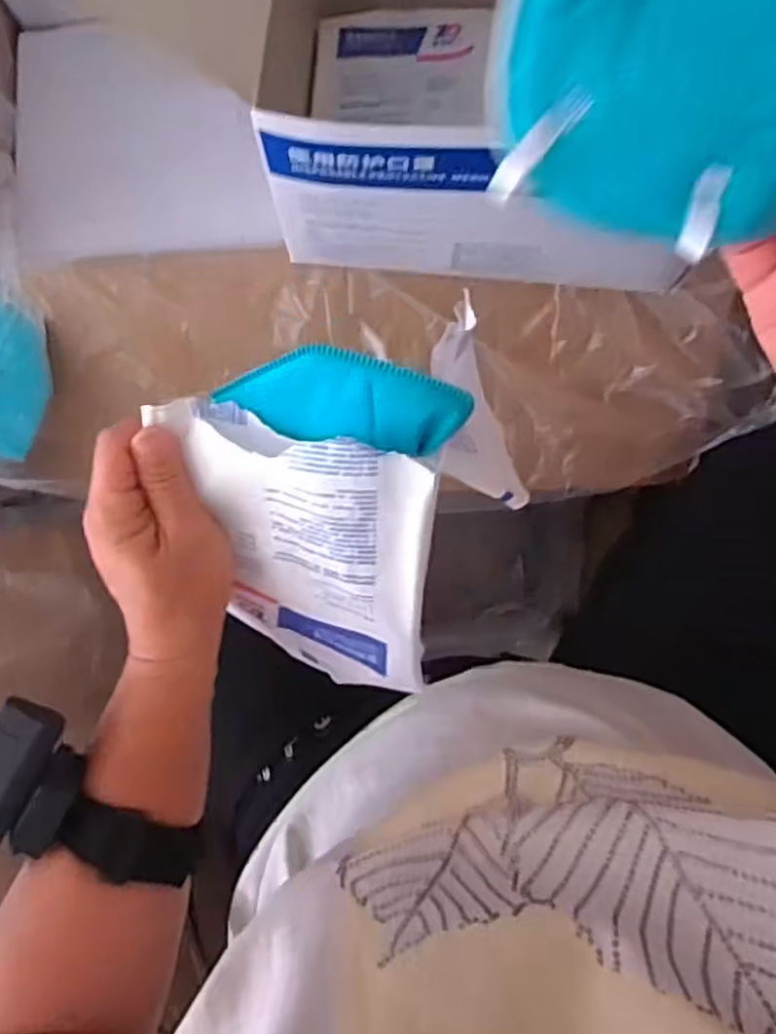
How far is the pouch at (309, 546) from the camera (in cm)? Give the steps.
Opposite edges: (144, 408), (417, 690)
Physical size ≈ 18.0 cm
Apparent size = √((417 − 144)² + (690 − 408)²) = 392 px
Focal length ≈ 730 px
Depth = focal length × physical size / apparent size = 730 × 18.0 / 392 = 33.5 cm
